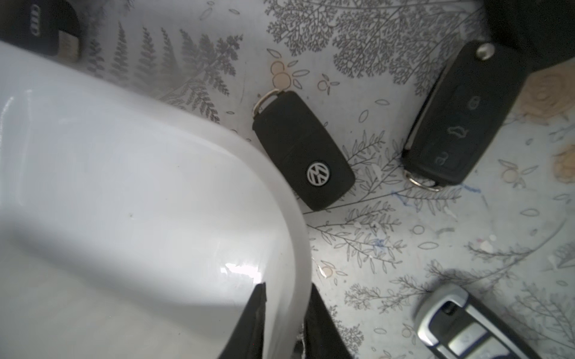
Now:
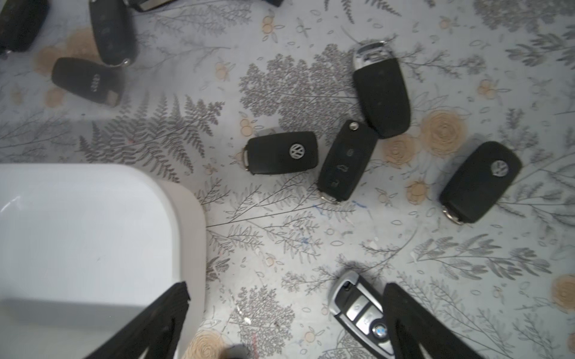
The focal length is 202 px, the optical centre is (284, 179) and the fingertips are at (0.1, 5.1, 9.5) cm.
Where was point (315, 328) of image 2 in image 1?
[393, 352]
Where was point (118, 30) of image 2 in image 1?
out of view
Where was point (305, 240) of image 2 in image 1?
[380, 243]
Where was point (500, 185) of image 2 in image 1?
out of view
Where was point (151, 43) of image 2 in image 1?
out of view
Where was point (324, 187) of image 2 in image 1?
[418, 165]
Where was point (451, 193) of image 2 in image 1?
out of view
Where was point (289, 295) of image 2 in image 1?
[355, 314]
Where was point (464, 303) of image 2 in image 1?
out of view
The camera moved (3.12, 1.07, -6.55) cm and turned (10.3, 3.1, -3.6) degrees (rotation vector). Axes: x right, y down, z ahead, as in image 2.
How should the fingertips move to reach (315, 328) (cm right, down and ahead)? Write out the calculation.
Match in image 1: (393, 352)
Lens distortion: small
With the camera's turn undone = (393, 352) rotated by (-10.3, -3.1, 3.6) degrees = (385, 428)
Shift in y = 428 - 328 = 100 px
Pixels from centre = 428 - 179 = 249 px
Depth = (focal length × move down - pixels from centre × move ahead) / shift = (202 × 1.07 - 249 × (-6.55)) / 100 = (216.14 - (-1630.95)) / 100 = 1847.09 / 100 = 18.5 cm
Right of the camera ≈ 2.9 cm
Down from the camera ≈ 12.7 cm
Offset = (right, down, depth) - fingertips = (2.9, 12.7, 18.5) - (0.1, 5.1, 9.5) = (2.8, 7.6, 9.0) cm
Between the fingers? no
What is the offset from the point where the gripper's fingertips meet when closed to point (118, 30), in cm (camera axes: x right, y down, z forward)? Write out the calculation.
Match in image 1: out of view, so can't triangulate
Depth by eye ≈ 19.3 cm
Right of the camera ≈ -16.0 cm
Down from the camera ≈ -13.4 cm
Offset = (right, down, depth) - fingertips = (-16.0, -13.4, 19.3) - (0.1, 5.1, 9.5) = (-16.1, -18.5, 9.8) cm
Between the fingers? no
